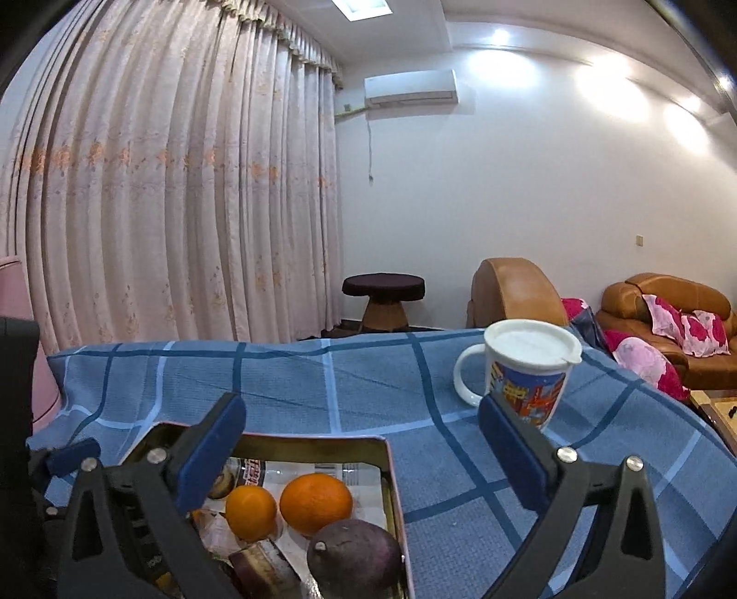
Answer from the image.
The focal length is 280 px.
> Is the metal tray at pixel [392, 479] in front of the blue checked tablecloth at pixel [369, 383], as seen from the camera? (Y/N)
Y
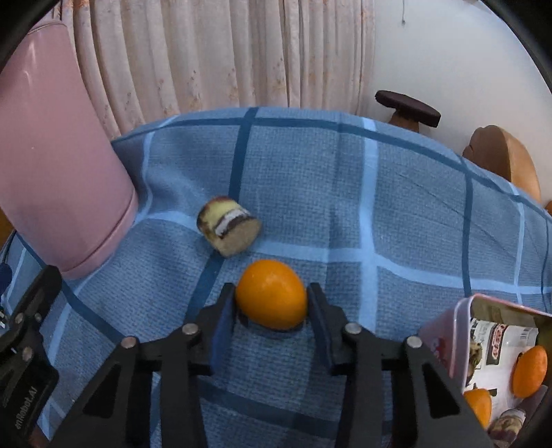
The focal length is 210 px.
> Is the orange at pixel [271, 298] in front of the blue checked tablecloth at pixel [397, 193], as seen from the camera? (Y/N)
Y
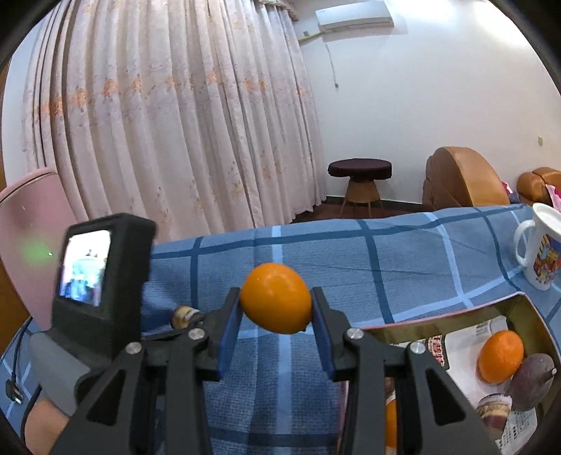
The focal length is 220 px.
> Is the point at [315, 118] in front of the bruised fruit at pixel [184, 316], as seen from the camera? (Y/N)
N
